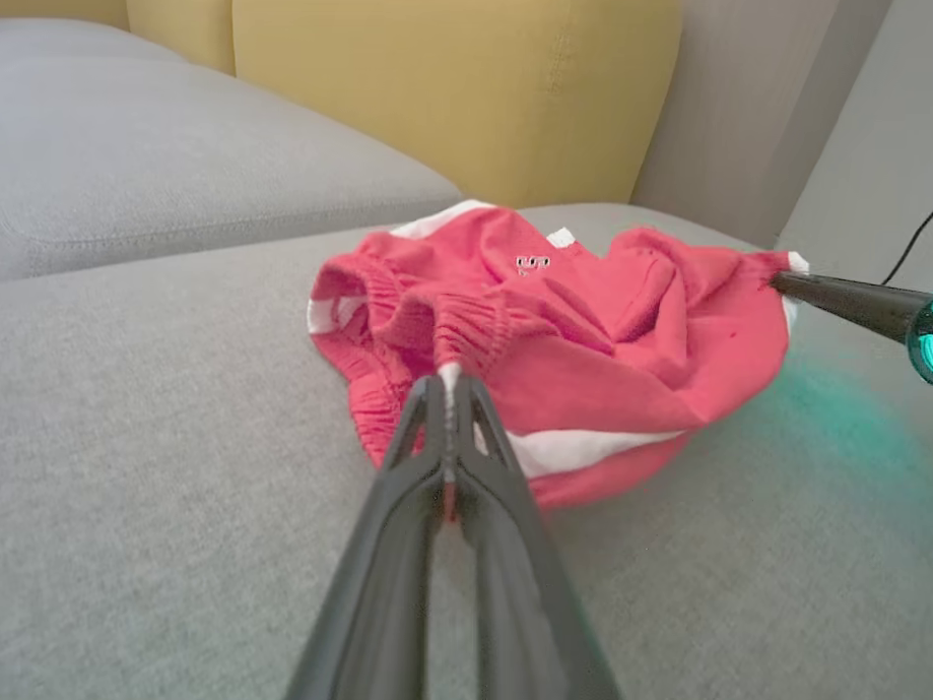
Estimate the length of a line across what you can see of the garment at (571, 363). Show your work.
Real span ≈ 20.2 cm
Edge pixels: (307, 318), (752, 395)
Span in pixels = √((752 − 307)² + (395 − 318)²) = 452 px
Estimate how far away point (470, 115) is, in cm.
73.7
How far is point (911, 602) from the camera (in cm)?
19.9
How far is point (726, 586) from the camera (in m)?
0.183
